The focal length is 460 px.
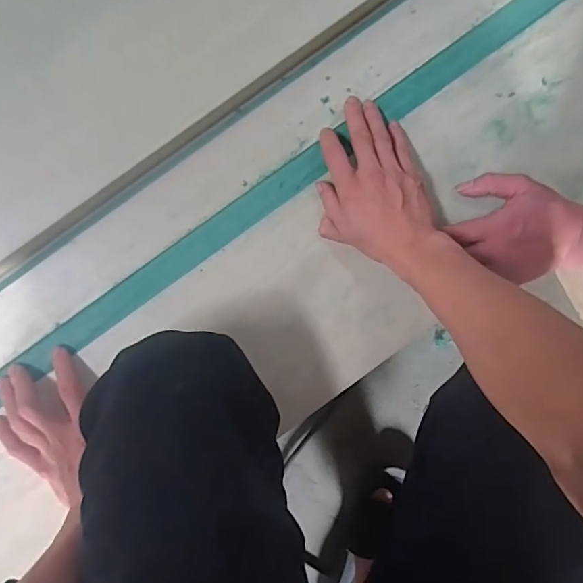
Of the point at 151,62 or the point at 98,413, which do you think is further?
the point at 151,62

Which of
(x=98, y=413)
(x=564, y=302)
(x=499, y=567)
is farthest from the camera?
(x=564, y=302)

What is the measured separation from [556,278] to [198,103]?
1.743 feet

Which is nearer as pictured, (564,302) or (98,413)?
(98,413)

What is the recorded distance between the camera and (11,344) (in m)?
0.464

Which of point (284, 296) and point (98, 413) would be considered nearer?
point (98, 413)

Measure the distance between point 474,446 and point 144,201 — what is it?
0.402 metres

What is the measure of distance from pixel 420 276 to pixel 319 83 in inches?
8.77

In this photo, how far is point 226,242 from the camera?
472 millimetres

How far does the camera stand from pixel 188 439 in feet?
1.074

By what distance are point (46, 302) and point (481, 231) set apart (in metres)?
0.434

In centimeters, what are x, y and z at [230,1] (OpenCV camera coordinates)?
(-5.5, -26.0, 43.3)

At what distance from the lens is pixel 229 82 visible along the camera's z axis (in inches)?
17.22

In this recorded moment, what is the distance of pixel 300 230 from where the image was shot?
1.539ft

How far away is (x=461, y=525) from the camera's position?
42.6 cm

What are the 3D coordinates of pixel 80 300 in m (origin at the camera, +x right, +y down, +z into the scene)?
(-0.209, 0.010, 0.467)

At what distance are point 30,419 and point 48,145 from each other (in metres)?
0.249

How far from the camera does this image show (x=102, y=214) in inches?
17.77

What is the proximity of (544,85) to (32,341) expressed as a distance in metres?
0.580

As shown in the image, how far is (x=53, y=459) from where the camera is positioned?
440 millimetres

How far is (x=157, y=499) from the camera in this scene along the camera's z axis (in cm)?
31.2

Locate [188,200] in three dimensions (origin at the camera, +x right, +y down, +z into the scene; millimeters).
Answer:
(-101, -88, 462)

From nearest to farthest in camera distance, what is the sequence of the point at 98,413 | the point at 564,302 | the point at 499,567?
the point at 98,413
the point at 499,567
the point at 564,302
